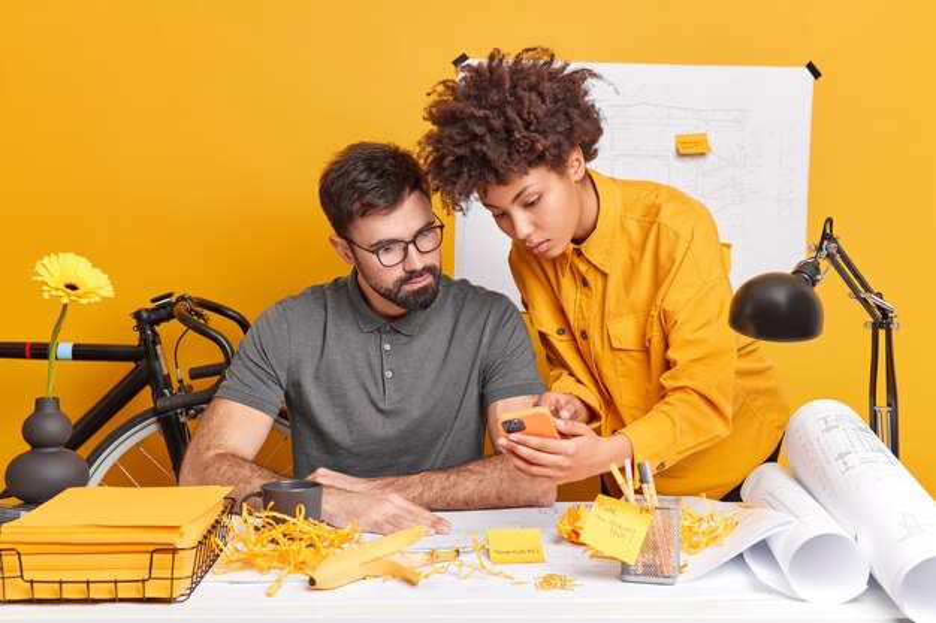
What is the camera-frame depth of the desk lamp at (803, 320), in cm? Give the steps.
Edges: (758, 274), (899, 455)
True size parallel to the image plane ≈ 33.5 cm
Apparent size = √((899 − 758)² + (455 − 274)²) = 229 px
Focal length ≈ 1030 px
Depth = focal length × true size / apparent size = 1030 × 33.5 / 229 = 150.7 cm
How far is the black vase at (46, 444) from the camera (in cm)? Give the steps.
Edges: (41, 397), (41, 504)
True size parallel to the image plane ≈ 16.8 cm
Apparent size = 504 − 397 = 107 px
Depth = focal length × true size / apparent size = 1030 × 16.8 / 107 = 161.7 cm
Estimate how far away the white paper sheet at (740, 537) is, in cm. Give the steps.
Edges: (681, 523), (793, 523)
True size parallel to the image plane ≈ 15.5 cm
Apparent size = 793 − 681 = 112 px
Depth = focal length × true size / apparent size = 1030 × 15.5 / 112 = 142.5 cm
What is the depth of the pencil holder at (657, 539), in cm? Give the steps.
Edges: (660, 501), (660, 584)
True size parallel to the image plane ≈ 11.3 cm
Apparent size = 584 − 501 = 83 px
Depth = focal length × true size / apparent size = 1030 × 11.3 / 83 = 140.2 cm
